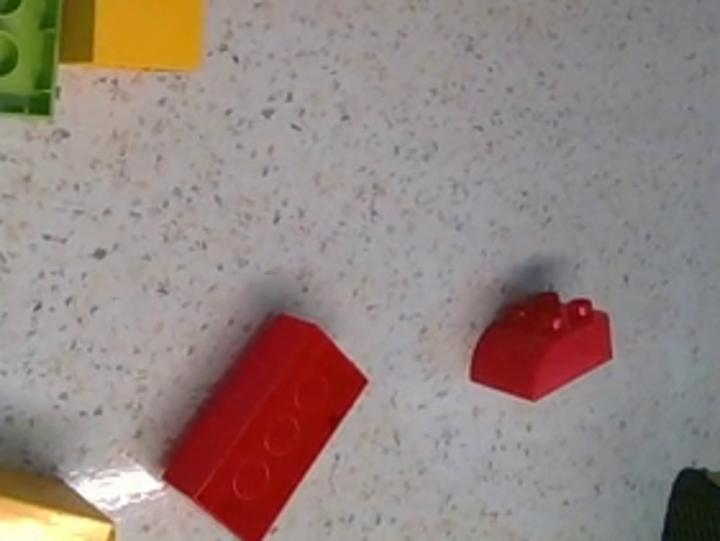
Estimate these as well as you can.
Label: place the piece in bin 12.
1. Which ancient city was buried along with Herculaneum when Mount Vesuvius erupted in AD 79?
Pompeii was buried in that eruption.
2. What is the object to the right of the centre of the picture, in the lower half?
It is a small toy building brick with a curved side and studs.
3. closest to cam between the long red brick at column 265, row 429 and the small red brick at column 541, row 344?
the long red brick
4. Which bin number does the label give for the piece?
The label gives bin 12.
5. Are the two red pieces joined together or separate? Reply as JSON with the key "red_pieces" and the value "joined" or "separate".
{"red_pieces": "separate"}
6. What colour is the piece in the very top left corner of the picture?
It is bright green.
